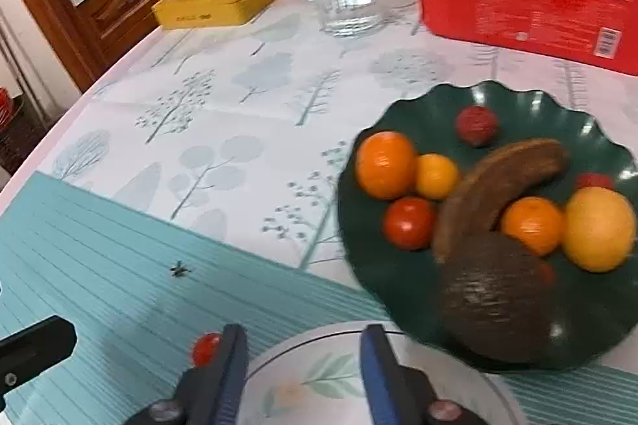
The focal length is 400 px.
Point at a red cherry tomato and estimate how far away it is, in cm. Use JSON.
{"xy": [411, 217], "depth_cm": 24.0}
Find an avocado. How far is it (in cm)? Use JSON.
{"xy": [494, 290], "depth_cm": 17.1}
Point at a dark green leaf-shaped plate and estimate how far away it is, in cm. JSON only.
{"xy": [598, 307], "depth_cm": 19.4}
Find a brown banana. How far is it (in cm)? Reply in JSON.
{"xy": [515, 167], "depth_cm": 23.2}
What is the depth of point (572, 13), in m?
0.287
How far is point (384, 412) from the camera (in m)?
0.086
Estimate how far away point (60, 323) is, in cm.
13.7
